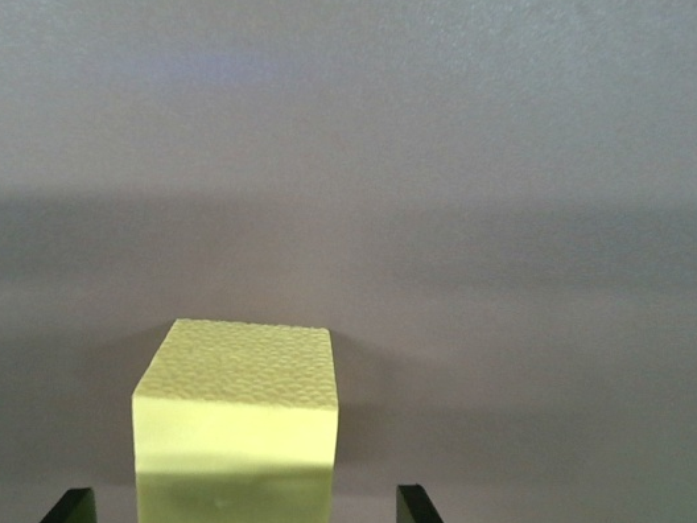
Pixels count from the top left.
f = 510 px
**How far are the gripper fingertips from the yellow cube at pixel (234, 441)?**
3.9 centimeters

